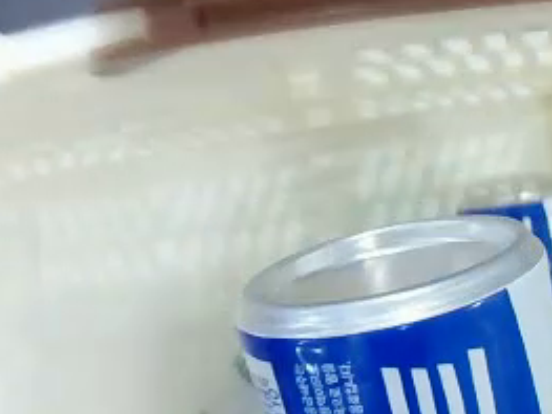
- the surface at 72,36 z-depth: 6.0 in.
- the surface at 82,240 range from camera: 13.8 in.
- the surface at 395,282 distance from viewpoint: 4.6 in.
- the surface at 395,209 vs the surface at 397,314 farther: The surface at 395,209.
